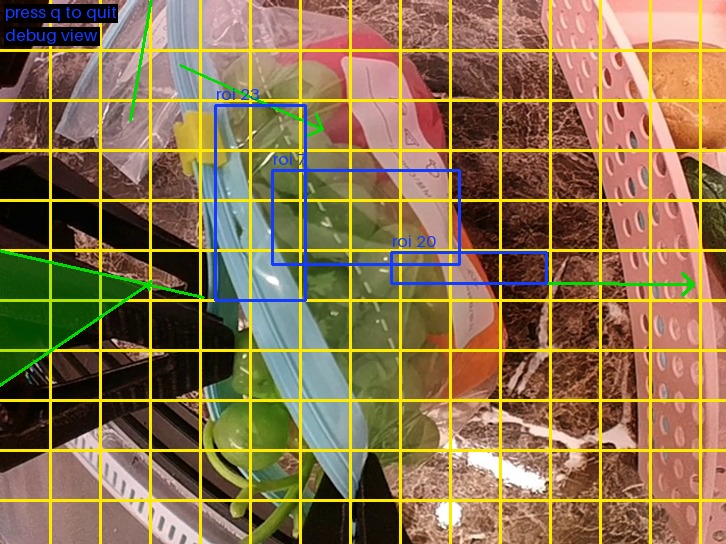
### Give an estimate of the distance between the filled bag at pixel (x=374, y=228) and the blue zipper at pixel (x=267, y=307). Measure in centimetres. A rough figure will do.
3 centimeters

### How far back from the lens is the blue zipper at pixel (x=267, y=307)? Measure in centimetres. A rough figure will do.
7 centimeters

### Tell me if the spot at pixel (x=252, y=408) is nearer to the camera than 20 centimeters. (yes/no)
Yes

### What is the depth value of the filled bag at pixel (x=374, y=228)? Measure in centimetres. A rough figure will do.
9 centimeters

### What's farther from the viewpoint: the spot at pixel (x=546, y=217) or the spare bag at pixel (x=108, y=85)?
The spare bag at pixel (x=108, y=85)

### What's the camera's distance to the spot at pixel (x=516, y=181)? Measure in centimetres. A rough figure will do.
18 centimeters

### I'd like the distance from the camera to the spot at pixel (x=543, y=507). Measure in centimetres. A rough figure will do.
17 centimeters

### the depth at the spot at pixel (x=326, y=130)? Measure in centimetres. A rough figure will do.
9 centimeters

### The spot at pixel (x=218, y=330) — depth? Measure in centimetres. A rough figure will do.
9 centimeters

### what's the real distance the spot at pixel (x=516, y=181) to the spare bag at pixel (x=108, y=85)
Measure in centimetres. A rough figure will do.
33 centimeters

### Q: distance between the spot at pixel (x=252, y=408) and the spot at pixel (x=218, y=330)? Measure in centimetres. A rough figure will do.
2 centimeters

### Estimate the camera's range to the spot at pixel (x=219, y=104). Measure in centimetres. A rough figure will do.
8 centimeters

